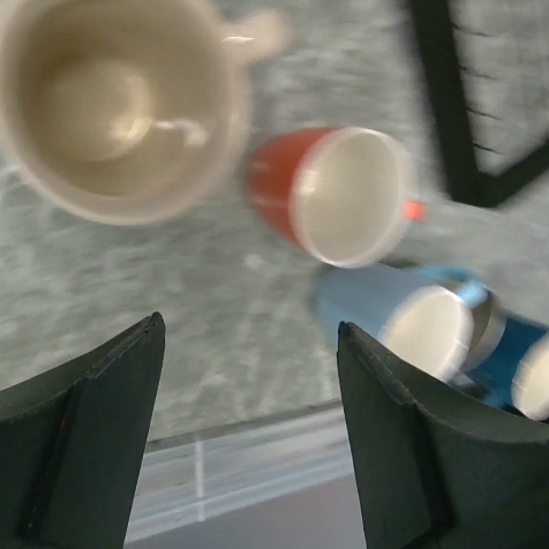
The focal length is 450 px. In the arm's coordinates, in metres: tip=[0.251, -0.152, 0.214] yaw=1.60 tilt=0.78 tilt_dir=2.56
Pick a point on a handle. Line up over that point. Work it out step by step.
Handle: pixel (473, 292)
Going straight down, the gripper lands at: (123, 233)
Offset right in the picture: about 0.233 m
Offset up in the picture: about -0.046 m
Picture right, in the arm's axes = (cos(yaw), sin(yaw)) = (cos(1.60), sin(1.60)) = (-0.029, 1.000)
Picture up, in the arm's axes = (-sin(yaw), cos(yaw)) = (-1.000, -0.029)
Move = offset right * picture right + offset up * picture up = 0.233 * (-0.029, 1.000) + (-0.046) * (-1.000, -0.029) = (0.039, 0.234) m
Goal = tip + move = (0.251, -0.152) + (0.039, 0.234) = (0.290, 0.082) m
Distance to move = sqrt(0.039^2 + 0.234^2) = 0.237 m
Lined up already (within 0.02 m)? 0.237 >= 0.02, so no
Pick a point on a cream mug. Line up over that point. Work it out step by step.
Cream mug: pixel (117, 102)
Going straight down, the gripper lands at: (123, 233)
Offset right in the picture: about 0.001 m
Offset up in the picture: about 0.086 m
Picture right, in the arm's axes = (cos(yaw), sin(yaw)) = (cos(1.60), sin(1.60)) = (-0.029, 1.000)
Picture up, in the arm's axes = (-sin(yaw), cos(yaw)) = (-1.000, -0.029)
Move = offset right * picture right + offset up * picture up = 0.001 * (-0.029, 1.000) + 0.086 * (-1.000, -0.029) = (-0.086, -0.001) m
Goal = tip + move = (0.251, -0.152) + (-0.086, -0.001) = (0.165, -0.153) m
Distance to move = sqrt((-0.086)^2 + (-0.001)^2) = 0.086 m
Lined up already (within 0.02 m)? 0.086 >= 0.02, so no
